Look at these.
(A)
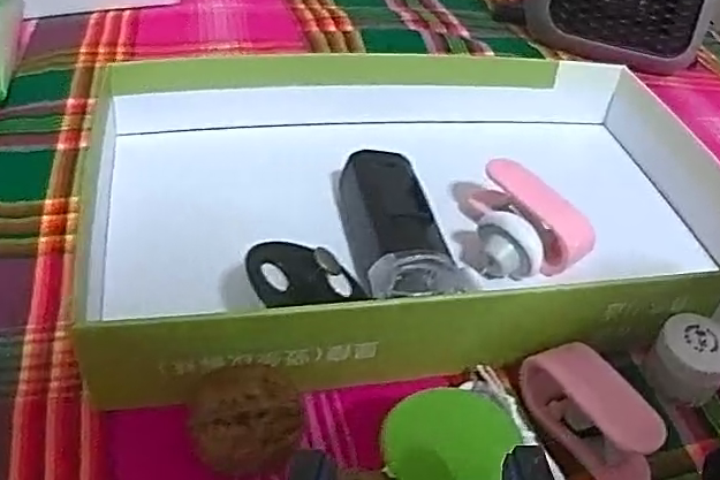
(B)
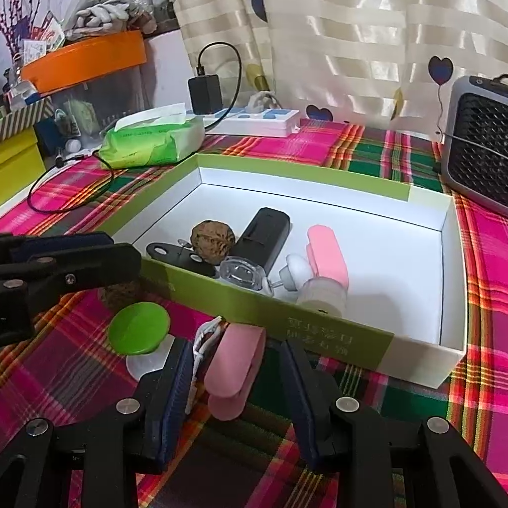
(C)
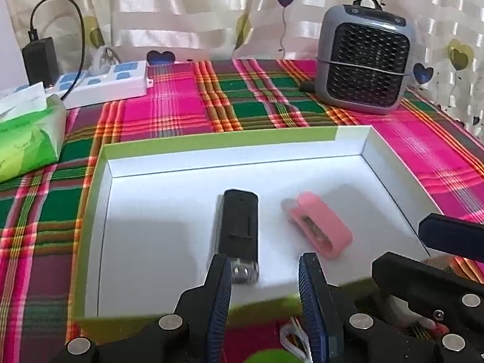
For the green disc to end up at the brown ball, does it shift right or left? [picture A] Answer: left
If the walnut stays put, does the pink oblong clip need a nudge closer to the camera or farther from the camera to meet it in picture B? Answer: farther
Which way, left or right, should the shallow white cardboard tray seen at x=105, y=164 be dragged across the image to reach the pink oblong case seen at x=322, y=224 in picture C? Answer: right
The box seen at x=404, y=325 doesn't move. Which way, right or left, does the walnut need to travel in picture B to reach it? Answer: right
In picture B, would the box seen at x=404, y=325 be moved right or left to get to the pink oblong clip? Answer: left
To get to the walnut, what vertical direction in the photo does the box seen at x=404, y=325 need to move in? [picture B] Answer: up
